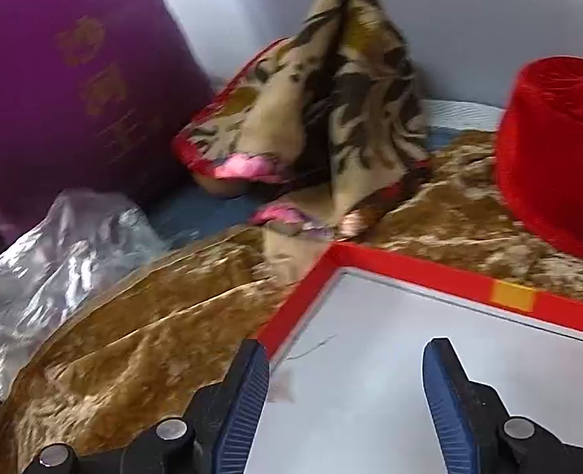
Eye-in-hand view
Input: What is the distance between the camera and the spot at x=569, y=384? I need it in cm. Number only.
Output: 18.1
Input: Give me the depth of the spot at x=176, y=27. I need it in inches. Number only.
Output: 15.7
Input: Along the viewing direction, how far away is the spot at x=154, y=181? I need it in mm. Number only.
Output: 400
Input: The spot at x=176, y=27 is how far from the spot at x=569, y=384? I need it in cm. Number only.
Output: 47.1
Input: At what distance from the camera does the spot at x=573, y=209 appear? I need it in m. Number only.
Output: 0.216
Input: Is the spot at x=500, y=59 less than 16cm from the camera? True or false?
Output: False
